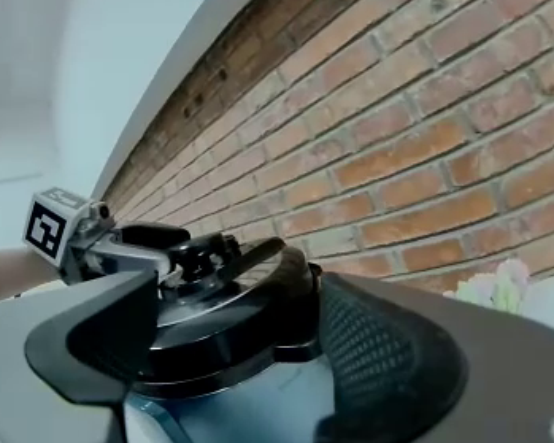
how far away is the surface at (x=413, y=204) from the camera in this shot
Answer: 385 millimeters
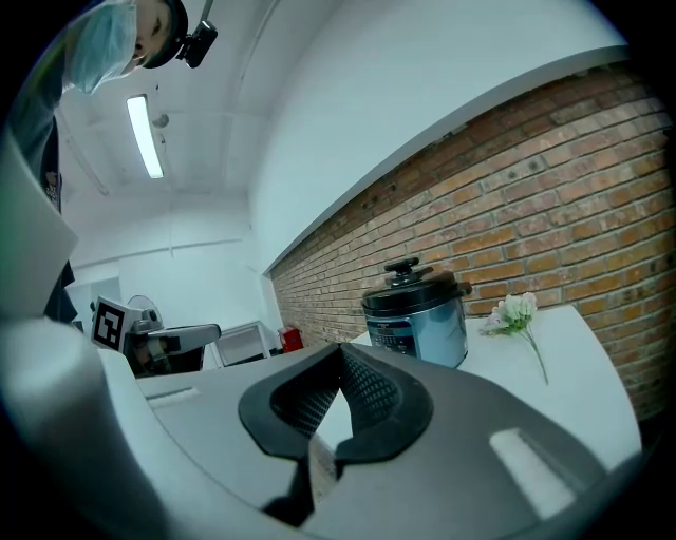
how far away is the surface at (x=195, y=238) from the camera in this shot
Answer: 2067 millimeters
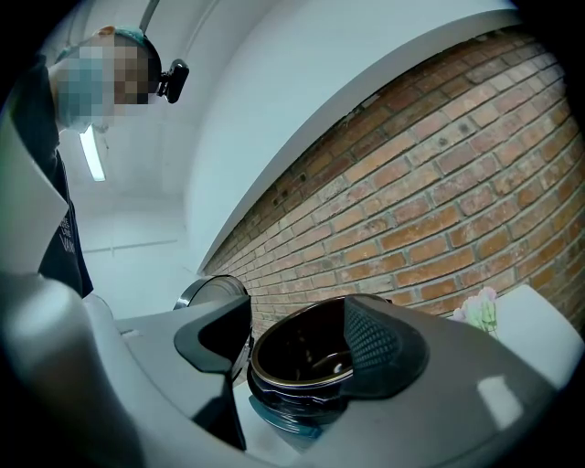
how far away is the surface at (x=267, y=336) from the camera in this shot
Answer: 214 millimeters
